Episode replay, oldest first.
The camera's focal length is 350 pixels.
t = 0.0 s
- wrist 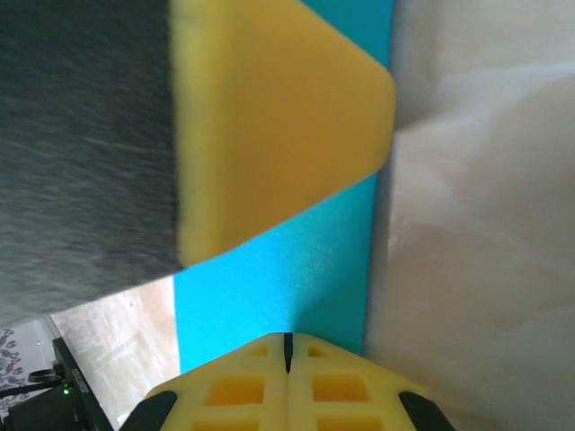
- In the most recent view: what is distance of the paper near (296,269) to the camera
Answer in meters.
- 0.09 m
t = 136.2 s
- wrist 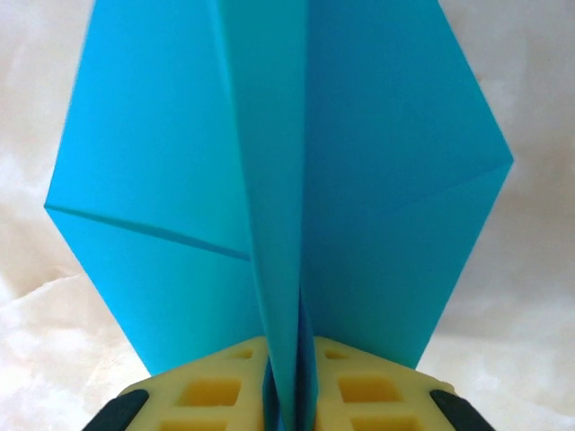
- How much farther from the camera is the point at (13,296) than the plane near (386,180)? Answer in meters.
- 0.03 m
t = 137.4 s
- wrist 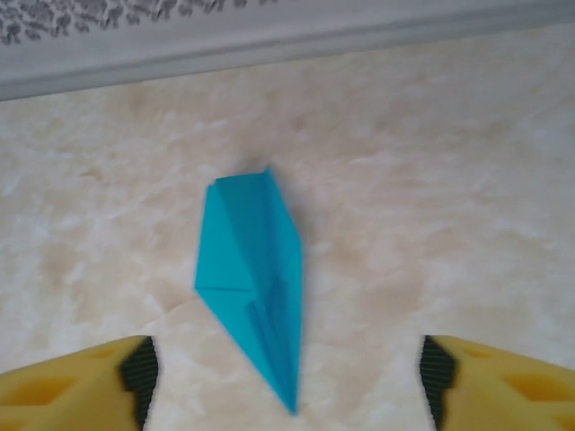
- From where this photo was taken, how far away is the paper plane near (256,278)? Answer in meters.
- 0.29 m
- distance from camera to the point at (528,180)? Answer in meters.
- 0.31 m
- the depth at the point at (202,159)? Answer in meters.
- 0.36 m
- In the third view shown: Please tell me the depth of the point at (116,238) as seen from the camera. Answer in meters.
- 0.35 m
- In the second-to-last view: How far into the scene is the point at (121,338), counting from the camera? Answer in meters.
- 0.12 m
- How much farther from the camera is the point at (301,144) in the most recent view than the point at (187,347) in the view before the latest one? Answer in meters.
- 0.26 m
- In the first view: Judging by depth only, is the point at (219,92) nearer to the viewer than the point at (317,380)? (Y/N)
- Y
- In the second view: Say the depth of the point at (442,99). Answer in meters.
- 0.09 m
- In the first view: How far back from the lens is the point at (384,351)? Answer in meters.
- 0.08 m
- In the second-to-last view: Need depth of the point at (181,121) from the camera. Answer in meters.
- 0.08 m
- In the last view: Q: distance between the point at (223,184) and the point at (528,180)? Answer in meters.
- 0.27 m
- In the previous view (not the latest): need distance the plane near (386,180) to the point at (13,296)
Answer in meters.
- 0.13 m
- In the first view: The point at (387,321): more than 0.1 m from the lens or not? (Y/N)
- N
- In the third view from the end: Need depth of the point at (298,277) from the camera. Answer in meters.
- 0.09 m
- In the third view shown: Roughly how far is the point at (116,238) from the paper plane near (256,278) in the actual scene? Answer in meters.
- 0.16 m
